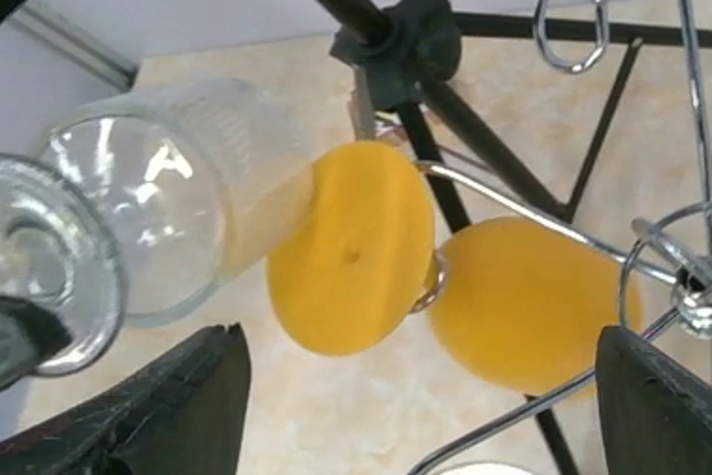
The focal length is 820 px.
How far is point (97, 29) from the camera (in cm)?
94.3
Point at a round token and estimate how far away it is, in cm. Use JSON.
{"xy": [345, 272], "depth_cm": 27.9}
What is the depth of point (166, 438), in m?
0.10
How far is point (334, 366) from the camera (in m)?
0.69
